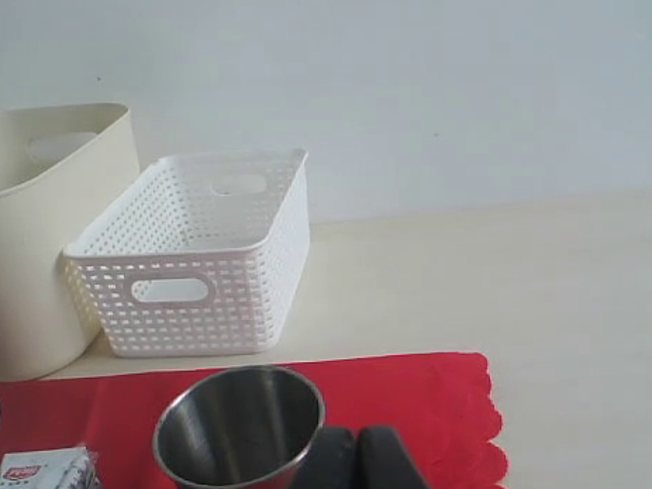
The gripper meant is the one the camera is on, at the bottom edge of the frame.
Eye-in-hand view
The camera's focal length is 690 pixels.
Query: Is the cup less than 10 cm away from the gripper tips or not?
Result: no
